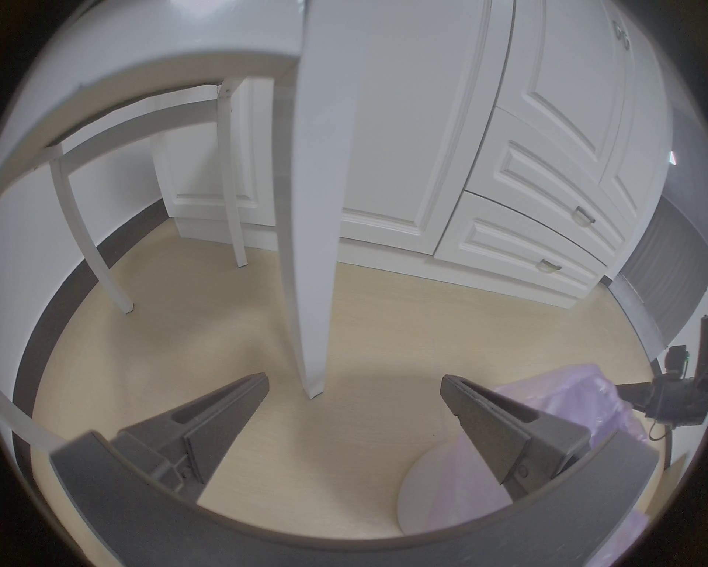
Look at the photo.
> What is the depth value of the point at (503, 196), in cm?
33.1 centimetres
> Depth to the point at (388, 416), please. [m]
0.268 metres
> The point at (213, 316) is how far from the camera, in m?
0.343 metres
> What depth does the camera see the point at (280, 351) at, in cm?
32.3 centimetres
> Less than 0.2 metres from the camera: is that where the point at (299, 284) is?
yes
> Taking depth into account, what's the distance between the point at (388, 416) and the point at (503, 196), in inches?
19.6 inches
